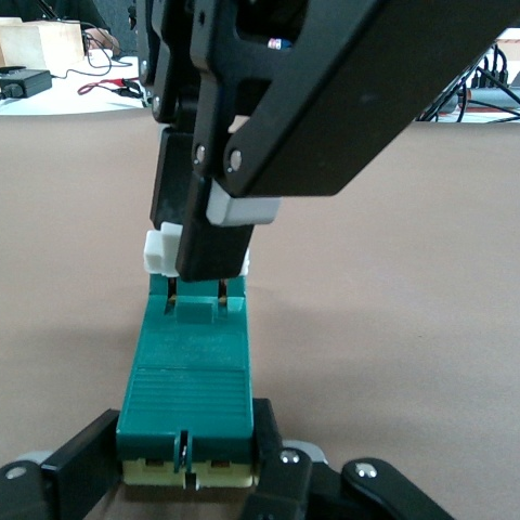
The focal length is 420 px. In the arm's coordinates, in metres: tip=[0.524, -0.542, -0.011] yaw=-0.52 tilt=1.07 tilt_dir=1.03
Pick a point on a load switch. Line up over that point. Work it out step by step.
Load switch: pixel (186, 379)
Where the gripper would land: (186, 423)
Offset right in the picture ≈ 0.001 m
Offset up in the picture ≈ -0.006 m (measured in the arm's xy plane; from this camera angle, the point appears above the landing spot)
Picture right, in the arm's axes = (cos(yaw), sin(yaw)) = (cos(-0.52), sin(-0.52)) = (0.868, -0.497)
Picture up, in the arm's axes = (-sin(yaw), cos(yaw)) = (0.497, 0.868)
Move = offset right × picture right + offset up × picture up = 0.001 × (0.868, -0.497) + (-0.006) × (0.497, 0.868) = (-0.002, -0.006) m
Goal = tip + move = (0.524, -0.542) + (-0.002, -0.006) = (0.522, -0.548) m
Length of the move = √((-0.002)² + (-0.006)²) = 0.006 m
Lined up before moving (within 0.02 m)? 0.006 < 0.02, so yes
